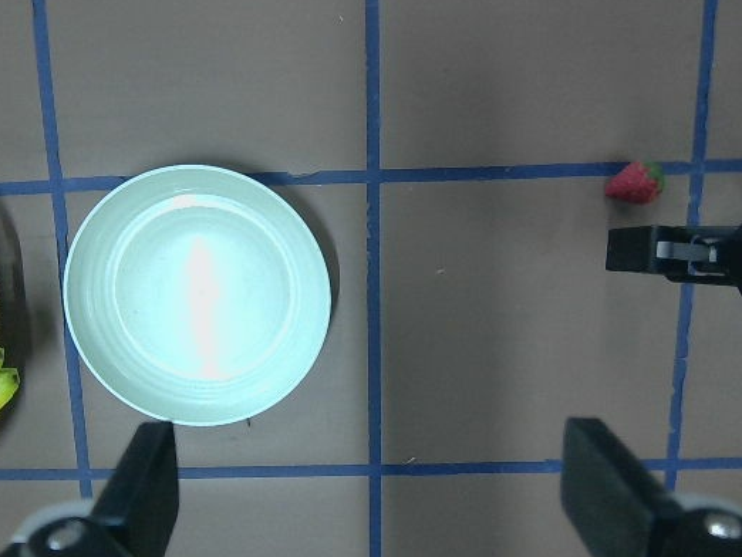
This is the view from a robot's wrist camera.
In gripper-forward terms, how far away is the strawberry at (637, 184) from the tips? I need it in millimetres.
327 mm
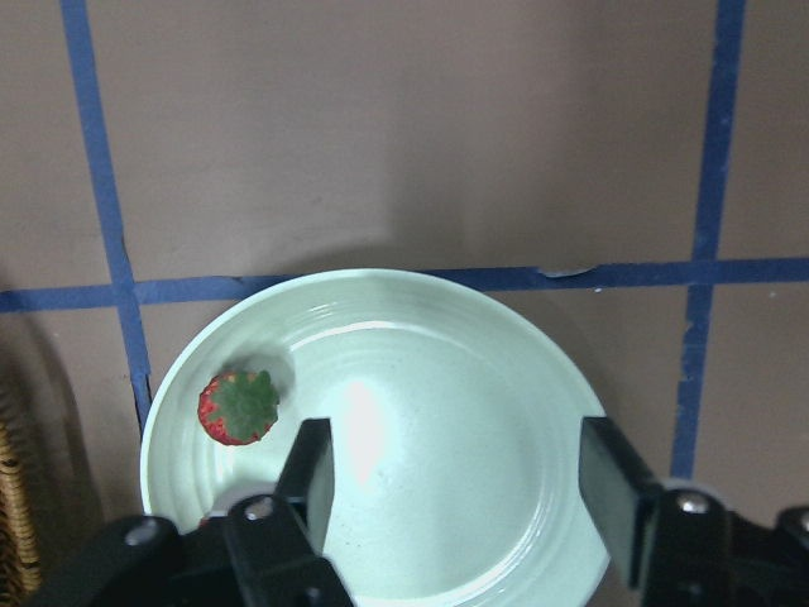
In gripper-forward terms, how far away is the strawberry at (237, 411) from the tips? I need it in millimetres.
61 mm
